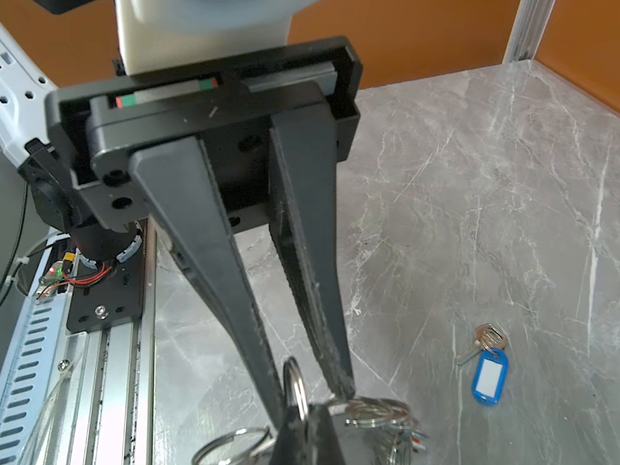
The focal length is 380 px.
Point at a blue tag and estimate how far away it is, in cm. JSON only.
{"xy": [490, 376], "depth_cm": 32.5}
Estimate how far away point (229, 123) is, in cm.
11.5
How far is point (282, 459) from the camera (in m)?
0.074
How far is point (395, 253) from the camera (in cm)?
42.6
